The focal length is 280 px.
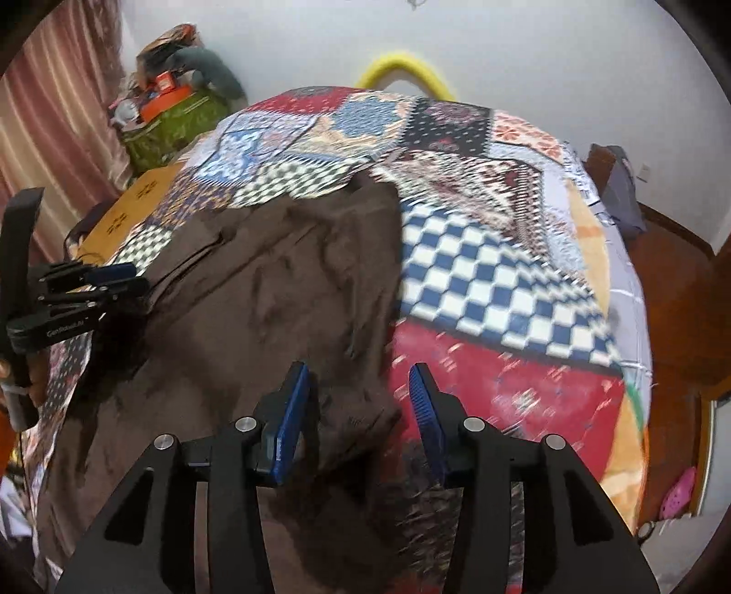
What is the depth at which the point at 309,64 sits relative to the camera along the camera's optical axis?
95.9 centimetres

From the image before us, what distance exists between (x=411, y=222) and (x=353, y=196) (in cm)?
5.3

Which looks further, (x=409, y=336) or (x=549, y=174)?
(x=549, y=174)

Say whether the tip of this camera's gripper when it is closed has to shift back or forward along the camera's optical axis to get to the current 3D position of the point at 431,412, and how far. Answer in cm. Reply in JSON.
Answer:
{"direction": "back", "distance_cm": 4.3}

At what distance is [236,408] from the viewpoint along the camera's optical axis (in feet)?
0.476

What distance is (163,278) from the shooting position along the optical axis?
0.217 metres

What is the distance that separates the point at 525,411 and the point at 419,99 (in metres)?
0.525

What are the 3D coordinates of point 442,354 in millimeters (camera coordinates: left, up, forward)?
(-49, -29, 155)

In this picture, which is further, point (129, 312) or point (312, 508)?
point (129, 312)

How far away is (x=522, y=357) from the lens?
0.464ft

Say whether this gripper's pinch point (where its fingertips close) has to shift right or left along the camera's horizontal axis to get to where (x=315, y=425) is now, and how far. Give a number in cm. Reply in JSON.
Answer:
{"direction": "left", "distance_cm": 2.0}

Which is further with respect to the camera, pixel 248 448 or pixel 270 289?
pixel 270 289

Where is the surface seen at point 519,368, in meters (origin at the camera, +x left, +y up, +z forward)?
(-0.092, -0.037, 0.139)

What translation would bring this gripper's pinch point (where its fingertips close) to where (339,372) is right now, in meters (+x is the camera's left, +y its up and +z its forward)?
(0.010, 0.001, 0.014)

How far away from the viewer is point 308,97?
49.5 cm

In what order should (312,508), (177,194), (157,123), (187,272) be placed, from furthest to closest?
1. (157,123)
2. (177,194)
3. (187,272)
4. (312,508)

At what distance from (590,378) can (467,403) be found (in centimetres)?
7.8

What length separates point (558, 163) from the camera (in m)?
0.313

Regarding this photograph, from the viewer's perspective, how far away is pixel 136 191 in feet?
2.019

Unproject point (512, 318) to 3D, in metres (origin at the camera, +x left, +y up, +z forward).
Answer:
(-0.095, -0.009, 0.155)

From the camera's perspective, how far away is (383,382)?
0.467 feet

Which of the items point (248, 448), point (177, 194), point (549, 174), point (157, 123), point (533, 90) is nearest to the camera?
point (248, 448)

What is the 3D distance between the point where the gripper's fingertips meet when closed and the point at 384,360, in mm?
28

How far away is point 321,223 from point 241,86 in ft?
5.159

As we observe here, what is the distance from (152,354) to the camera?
0.579 feet

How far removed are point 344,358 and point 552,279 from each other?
0.164m

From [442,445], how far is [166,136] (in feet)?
5.281
